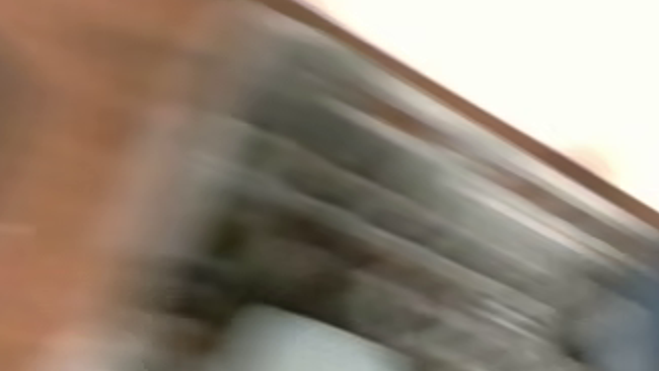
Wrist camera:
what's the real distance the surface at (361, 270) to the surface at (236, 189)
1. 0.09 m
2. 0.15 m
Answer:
1.
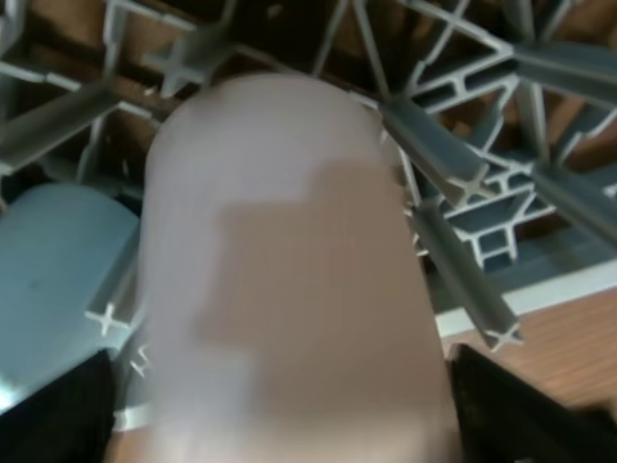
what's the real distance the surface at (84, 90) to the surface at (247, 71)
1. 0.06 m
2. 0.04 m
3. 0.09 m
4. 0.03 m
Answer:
1.
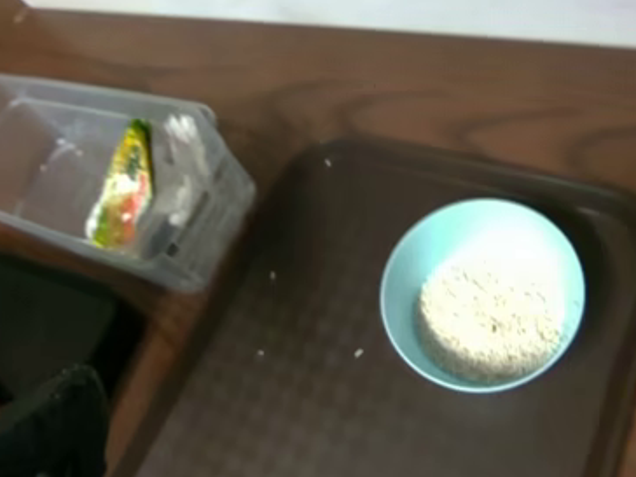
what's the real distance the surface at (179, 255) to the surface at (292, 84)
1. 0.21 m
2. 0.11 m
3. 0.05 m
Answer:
1.
